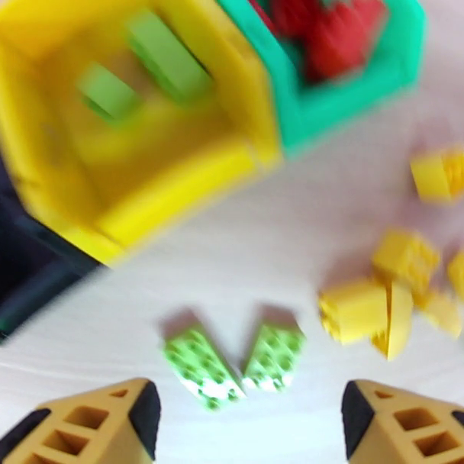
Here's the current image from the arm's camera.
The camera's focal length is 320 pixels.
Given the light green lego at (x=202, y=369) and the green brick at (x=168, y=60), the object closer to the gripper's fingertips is the light green lego.
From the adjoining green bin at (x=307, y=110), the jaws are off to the left as seen in the photo.
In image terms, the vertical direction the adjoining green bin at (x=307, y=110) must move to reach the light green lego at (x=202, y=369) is down.
